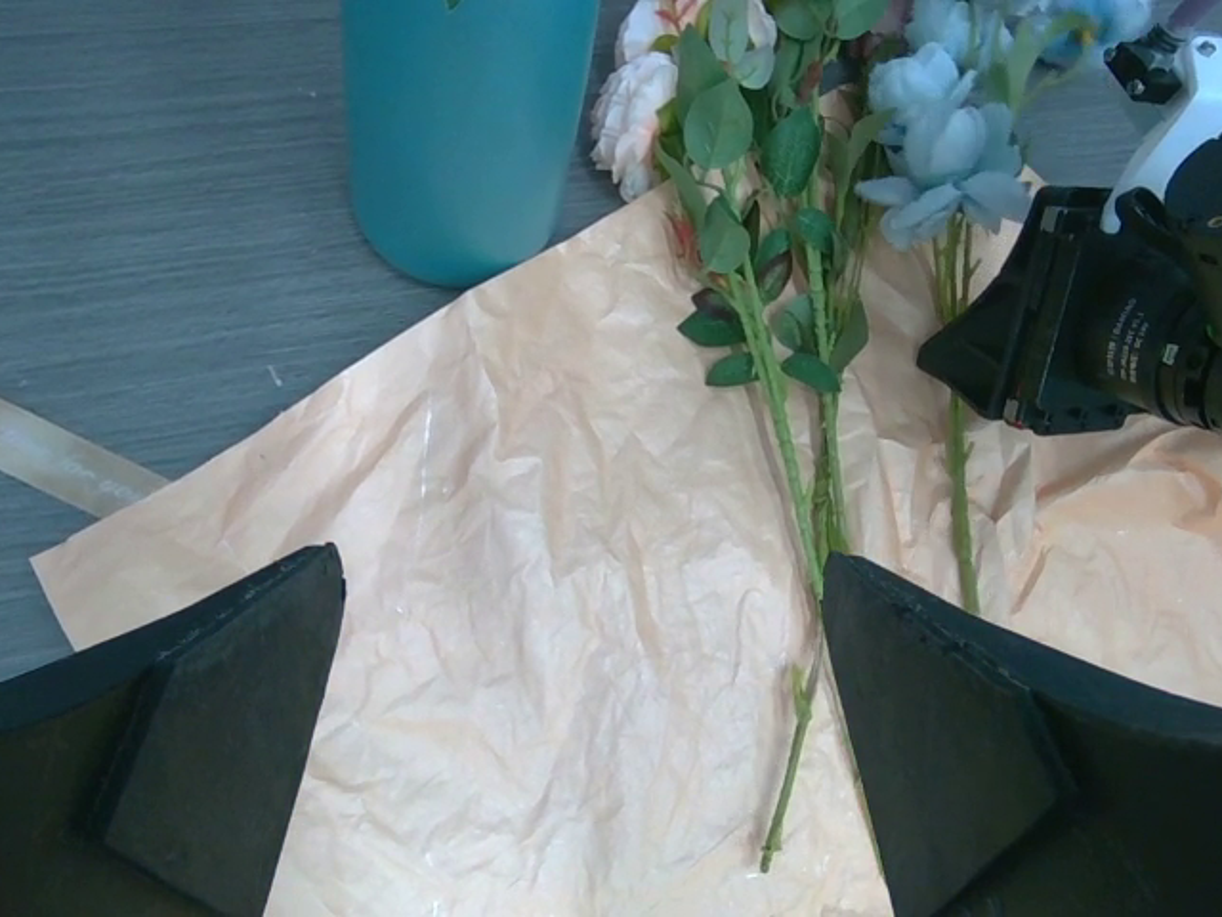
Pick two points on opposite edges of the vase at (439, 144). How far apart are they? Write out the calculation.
Physical size ≈ 9.0 cm
Edges: (348, 144), (573, 144)
Apparent size = 573 - 348 = 225 px
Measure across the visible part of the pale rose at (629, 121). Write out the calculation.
Physical size ≈ 5.8 cm
Edges: (617, 182), (644, 55)
Apparent size = sqrt((644 - 617)^2 + (182 - 55)^2) = 130 px
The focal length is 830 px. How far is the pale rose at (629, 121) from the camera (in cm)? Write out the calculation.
Distance from the camera = focal length * physical size / apparent size = 830 * 5.8 / 130 = 37.0 cm
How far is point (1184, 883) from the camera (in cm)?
6.1
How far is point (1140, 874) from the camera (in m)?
0.064
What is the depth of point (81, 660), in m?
0.091
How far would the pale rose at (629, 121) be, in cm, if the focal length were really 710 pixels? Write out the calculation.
Distance from the camera = focal length * physical size / apparent size = 710 * 5.8 / 130 = 31.7 cm
